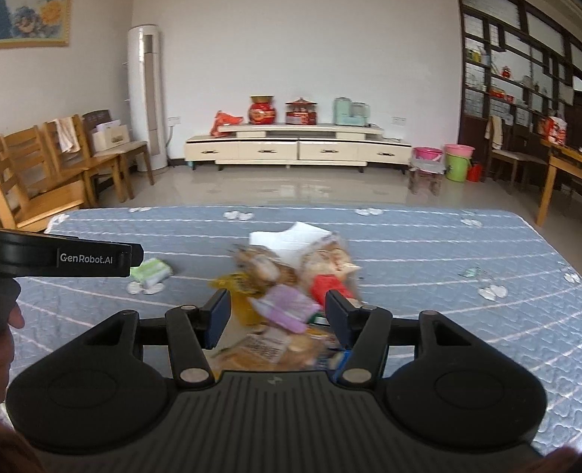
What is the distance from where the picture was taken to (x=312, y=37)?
208.0 cm

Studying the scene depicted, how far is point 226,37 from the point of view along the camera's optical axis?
207.8 cm

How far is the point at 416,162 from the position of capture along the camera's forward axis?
202.3cm

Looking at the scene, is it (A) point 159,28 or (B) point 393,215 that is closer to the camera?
(B) point 393,215

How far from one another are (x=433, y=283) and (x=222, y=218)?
1.329 feet

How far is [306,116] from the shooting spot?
241.8 cm

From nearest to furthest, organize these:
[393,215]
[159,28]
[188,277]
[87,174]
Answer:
[188,277]
[393,215]
[87,174]
[159,28]

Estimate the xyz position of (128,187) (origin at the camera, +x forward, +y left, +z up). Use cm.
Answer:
(189.8, 126.5, 38.4)

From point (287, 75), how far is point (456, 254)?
2420 millimetres

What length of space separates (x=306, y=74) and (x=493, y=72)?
6.821ft

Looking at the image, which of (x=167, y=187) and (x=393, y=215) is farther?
(x=167, y=187)

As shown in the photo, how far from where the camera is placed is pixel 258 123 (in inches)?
97.90

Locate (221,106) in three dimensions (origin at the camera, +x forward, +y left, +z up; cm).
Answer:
(246.2, 67.3, 126.4)

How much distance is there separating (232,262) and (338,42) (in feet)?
8.272

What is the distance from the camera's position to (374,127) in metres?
2.461

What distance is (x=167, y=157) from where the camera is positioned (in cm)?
269.9

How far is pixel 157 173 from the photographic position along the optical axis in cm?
255.9
